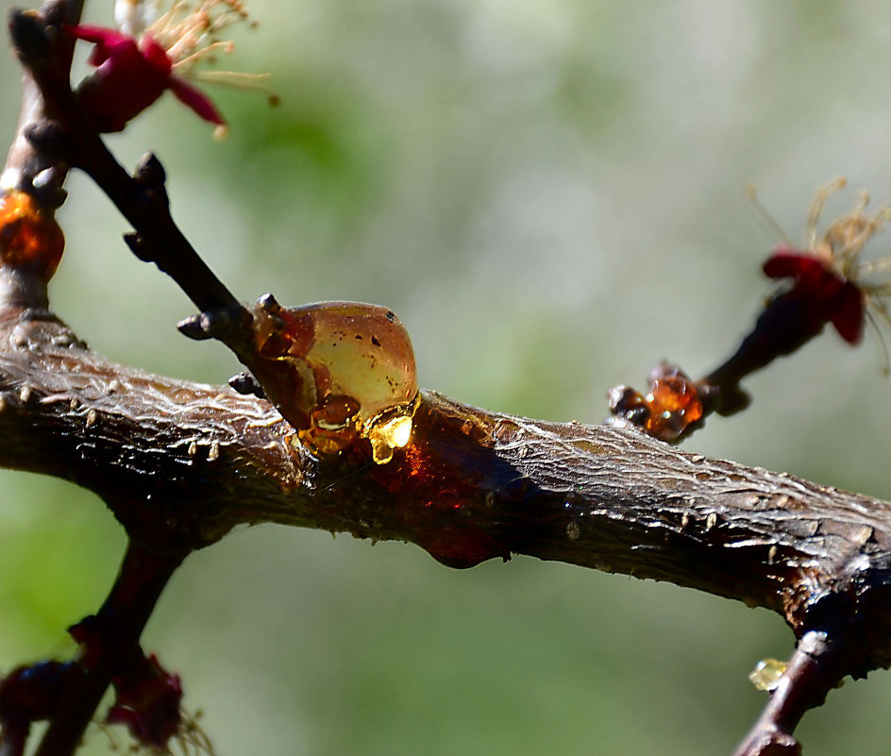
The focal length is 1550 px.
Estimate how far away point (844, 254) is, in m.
0.148
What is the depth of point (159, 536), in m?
0.114
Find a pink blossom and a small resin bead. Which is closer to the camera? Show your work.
Pink blossom: at (132, 78), depth ≈ 12.5 cm
Small resin bead: at (339, 372), depth ≈ 10.0 cm
Compare the depths: 10.0 < 12.5
Answer: small resin bead
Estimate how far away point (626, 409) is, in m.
0.127
